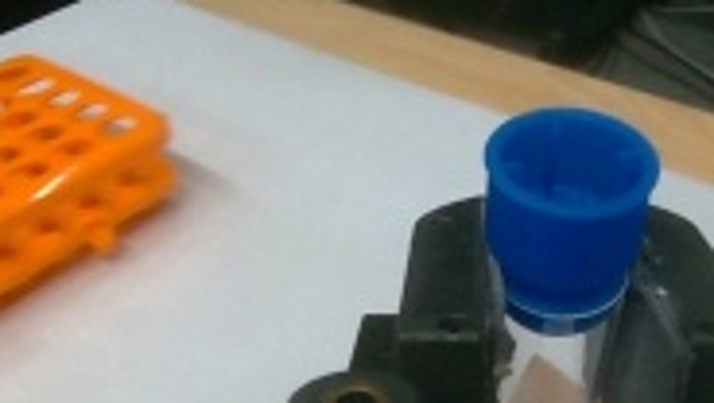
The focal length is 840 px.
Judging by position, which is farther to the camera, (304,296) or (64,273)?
(64,273)

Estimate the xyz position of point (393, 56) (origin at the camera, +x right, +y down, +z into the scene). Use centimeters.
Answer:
(2.6, -9.8, 57.5)

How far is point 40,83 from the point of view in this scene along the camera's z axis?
45.1 cm

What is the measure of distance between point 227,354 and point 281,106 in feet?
0.632

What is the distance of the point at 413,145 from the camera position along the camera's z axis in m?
0.454

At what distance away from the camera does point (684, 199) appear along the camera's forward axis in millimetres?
394

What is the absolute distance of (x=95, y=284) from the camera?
389 millimetres

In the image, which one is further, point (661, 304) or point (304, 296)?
point (304, 296)

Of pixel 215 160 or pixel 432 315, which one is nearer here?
pixel 432 315

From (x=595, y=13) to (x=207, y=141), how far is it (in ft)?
4.674

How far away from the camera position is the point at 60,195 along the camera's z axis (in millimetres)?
373

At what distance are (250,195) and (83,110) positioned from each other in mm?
88

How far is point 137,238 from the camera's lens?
0.413 m

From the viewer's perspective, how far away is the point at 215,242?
0.404 m

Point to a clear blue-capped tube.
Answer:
(564, 327)

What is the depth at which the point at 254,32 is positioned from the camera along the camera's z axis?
579 mm

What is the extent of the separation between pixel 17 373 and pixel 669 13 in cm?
185.5

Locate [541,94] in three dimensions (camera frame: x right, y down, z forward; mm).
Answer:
(116, -67, 519)
